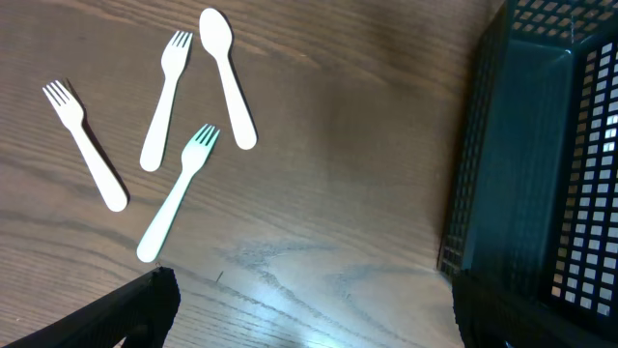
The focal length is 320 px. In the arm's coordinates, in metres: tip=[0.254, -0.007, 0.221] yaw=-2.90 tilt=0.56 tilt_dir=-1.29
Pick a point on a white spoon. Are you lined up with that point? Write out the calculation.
White spoon: pixel (215, 30)
Where the gripper would land: (314, 231)
Gap right in the image: about -0.111 m
Gap up in the image: about 0.218 m
Image right, in the arm's axes = (cos(yaw), sin(yaw)) = (cos(-2.90), sin(-2.90)) = (-0.971, -0.239)
Image up, in the arm's axes = (-sin(yaw), cos(yaw)) = (0.239, -0.971)
Move = gap right * image right + gap up * image up = -0.111 * (-0.971, -0.239) + 0.218 * (0.239, -0.971) = (0.160, -0.185) m
Target = tip + move = (0.254, -0.007) + (0.160, -0.185) = (0.414, -0.192) m
Distance to move = sqrt(0.160^2 + (-0.185)^2) = 0.245 m
Lined up (within 0.02 m)? 0.245 >= 0.02, so no
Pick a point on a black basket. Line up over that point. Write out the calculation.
Black basket: pixel (531, 231)
Where the gripper would land: (314, 231)
Gap right in the image: about 0.219 m
Gap up in the image: about 0.003 m
Image right, in the arm's axes = (cos(yaw), sin(yaw)) = (cos(-2.90), sin(-2.90)) = (-0.971, -0.239)
Image up, in the arm's axes = (-sin(yaw), cos(yaw)) = (0.239, -0.971)
Move = gap right * image right + gap up * image up = 0.219 * (-0.971, -0.239) + 0.003 * (0.239, -0.971) = (-0.212, -0.055) m
Target = tip + move = (0.254, -0.007) + (-0.212, -0.055) = (0.042, -0.062) m
Distance to move = sqrt((-0.212)^2 + (-0.055)^2) = 0.219 m
Already lined up (within 0.02 m)? 0.219 >= 0.02, so no
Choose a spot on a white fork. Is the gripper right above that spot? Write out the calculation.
White fork: pixel (70, 110)
Where the gripper would land: (314, 231)
Gap right in the image: about -0.273 m
Gap up in the image: about 0.129 m
Image right, in the arm's axes = (cos(yaw), sin(yaw)) = (cos(-2.90), sin(-2.90)) = (-0.971, -0.239)
Image up, in the arm's axes = (-sin(yaw), cos(yaw)) = (0.239, -0.971)
Move = gap right * image right + gap up * image up = -0.273 * (-0.971, -0.239) + 0.129 * (0.239, -0.971) = (0.296, -0.060) m
Target = tip + move = (0.254, -0.007) + (0.296, -0.060) = (0.550, -0.067) m
Distance to move = sqrt(0.296^2 + (-0.060)^2) = 0.302 m
Lined up (within 0.02 m)? 0.302 >= 0.02, so no
